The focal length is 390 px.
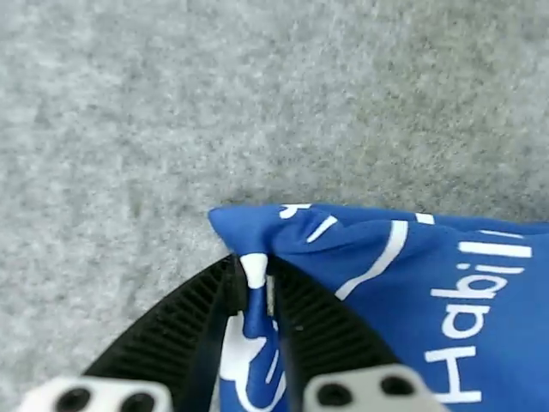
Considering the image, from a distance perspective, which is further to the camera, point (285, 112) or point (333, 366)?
point (285, 112)

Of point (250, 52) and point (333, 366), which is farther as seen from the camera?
point (250, 52)

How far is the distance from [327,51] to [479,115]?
0.162 ft

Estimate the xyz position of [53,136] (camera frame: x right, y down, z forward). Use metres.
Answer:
(-0.058, -0.018, 0.109)

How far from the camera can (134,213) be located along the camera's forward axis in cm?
11.5

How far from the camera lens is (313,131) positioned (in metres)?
0.11

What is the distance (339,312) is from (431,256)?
4.3cm

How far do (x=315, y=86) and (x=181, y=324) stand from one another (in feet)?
0.24

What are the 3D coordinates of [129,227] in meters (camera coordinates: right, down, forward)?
(-0.040, 0.008, 0.116)

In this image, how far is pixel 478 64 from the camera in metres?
0.11

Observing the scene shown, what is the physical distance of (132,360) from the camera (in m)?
0.08

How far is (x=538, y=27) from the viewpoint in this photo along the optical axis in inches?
4.36

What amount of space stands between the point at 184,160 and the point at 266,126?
0.084 ft

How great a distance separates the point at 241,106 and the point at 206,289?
52 millimetres

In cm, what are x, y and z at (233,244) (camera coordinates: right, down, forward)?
(-0.9, 1.3, 11.7)

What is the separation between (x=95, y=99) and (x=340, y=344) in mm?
89

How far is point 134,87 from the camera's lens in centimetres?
10.7

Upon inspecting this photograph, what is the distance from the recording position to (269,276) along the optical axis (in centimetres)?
11.8

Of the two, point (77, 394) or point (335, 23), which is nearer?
point (77, 394)

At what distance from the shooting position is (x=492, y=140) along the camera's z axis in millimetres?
117

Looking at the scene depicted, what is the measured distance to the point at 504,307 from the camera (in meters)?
0.13
